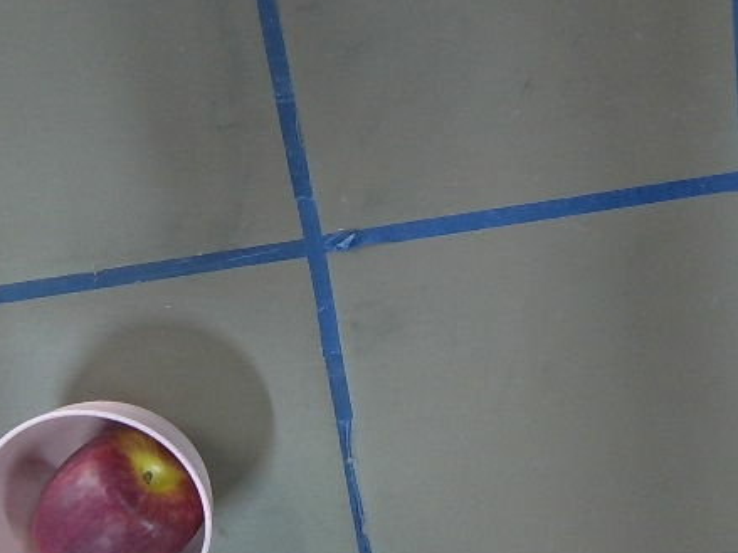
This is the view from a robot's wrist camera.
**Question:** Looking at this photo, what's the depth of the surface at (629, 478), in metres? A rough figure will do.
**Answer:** 0.43 m from the camera.

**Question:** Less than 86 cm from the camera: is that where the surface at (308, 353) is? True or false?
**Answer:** true

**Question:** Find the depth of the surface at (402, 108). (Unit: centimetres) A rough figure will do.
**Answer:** About 39 cm.

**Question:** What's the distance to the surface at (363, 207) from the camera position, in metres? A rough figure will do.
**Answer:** I'd estimate 0.41 m.

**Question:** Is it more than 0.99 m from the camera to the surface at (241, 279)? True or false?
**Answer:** false

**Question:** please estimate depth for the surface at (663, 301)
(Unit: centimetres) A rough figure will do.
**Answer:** That's 41 cm.

